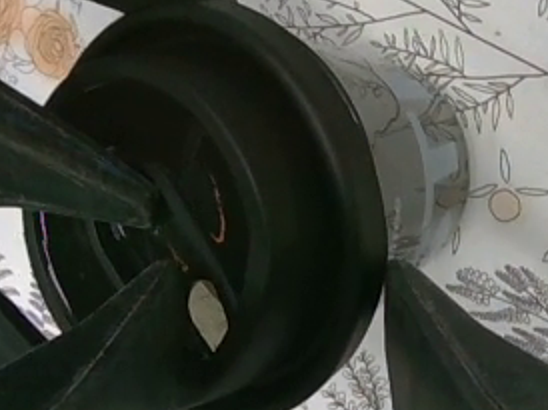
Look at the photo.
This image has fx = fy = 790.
Tell me: the surface at 293,17 or the surface at 219,47, which is nearer the camera?
[a] the surface at 219,47
[b] the surface at 293,17
[a] the surface at 219,47
Tell me: the surface at 377,249 or the surface at 459,107, which is nearer the camera?
[a] the surface at 459,107
[b] the surface at 377,249
[b] the surface at 377,249
Tell me: the surface at 201,193 or the surface at 337,383, which is nearer the camera?
[a] the surface at 201,193
[b] the surface at 337,383
[a] the surface at 201,193
